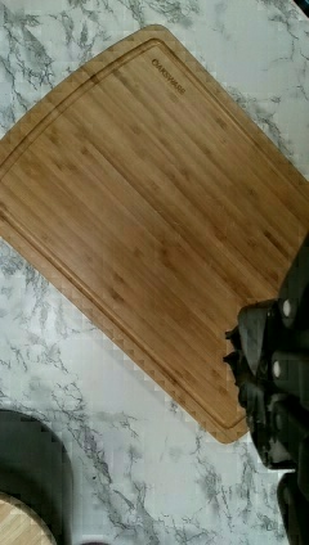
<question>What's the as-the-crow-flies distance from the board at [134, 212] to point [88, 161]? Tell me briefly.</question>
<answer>Best guess: 7.3 cm.</answer>
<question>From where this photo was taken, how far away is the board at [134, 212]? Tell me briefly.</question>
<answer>Roughly 43.4 cm.</answer>
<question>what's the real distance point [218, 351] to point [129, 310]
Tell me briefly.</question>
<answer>About 11.1 cm, straight-line.</answer>
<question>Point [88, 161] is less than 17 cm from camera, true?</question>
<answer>No</answer>
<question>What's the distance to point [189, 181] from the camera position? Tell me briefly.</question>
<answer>44.9 cm.</answer>
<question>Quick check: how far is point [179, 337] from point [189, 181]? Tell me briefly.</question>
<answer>Best guess: 17.5 cm.</answer>
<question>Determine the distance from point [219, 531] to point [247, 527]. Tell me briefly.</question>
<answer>Just about 3.5 cm.</answer>
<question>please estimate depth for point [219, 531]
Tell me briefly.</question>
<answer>I'd say 45.7 cm.</answer>
